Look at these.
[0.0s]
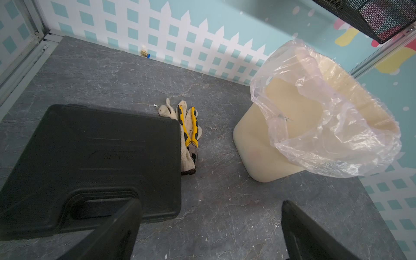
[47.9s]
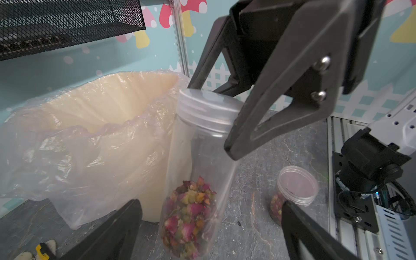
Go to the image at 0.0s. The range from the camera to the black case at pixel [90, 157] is 23 centimetres.
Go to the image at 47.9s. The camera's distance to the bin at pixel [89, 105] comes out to 30 centimetres.
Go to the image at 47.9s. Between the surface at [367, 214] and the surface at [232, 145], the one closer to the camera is the surface at [232, 145].
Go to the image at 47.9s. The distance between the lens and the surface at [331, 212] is 33 centimetres.
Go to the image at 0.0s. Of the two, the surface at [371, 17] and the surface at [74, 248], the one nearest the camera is the surface at [74, 248].
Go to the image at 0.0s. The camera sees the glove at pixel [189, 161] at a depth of 33 centimetres.
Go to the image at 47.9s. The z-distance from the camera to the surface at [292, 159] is 45 centimetres.
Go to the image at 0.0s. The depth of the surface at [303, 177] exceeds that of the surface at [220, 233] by 18 centimetres.
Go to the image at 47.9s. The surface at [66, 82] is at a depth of 45 centimetres.
